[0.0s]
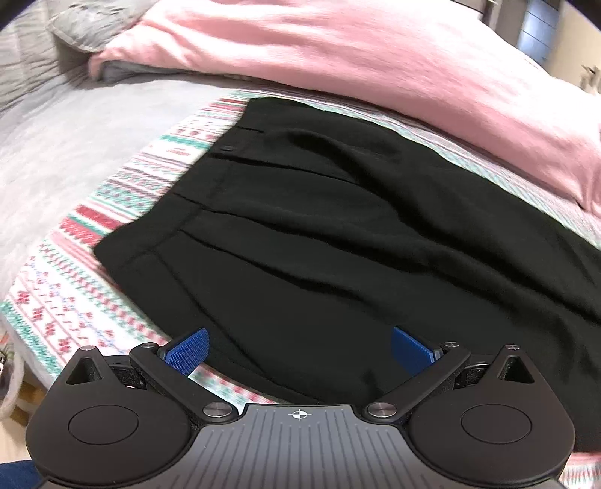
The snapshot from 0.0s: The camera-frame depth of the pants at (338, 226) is 24.3 centimeters.
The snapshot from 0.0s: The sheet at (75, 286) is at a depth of 19.4 centimeters.
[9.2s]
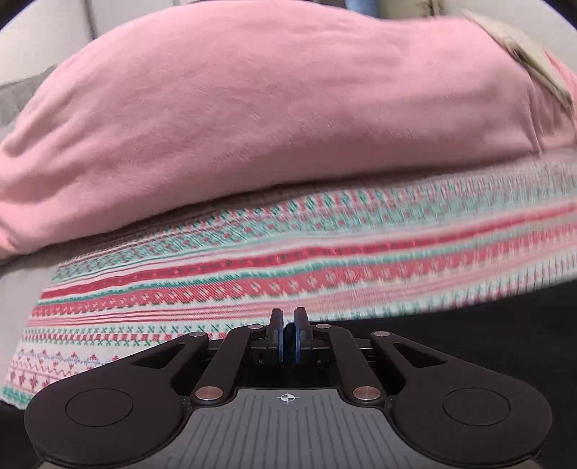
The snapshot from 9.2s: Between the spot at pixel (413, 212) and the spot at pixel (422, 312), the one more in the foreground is the spot at pixel (422, 312).
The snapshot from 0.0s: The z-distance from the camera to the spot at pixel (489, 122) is 34.8 centimeters.
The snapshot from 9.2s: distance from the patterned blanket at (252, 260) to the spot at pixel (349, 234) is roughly 8.0 centimeters
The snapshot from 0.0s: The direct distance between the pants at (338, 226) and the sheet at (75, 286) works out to 25.1 centimeters.
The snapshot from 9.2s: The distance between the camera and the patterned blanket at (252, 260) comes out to 20.8 centimeters.
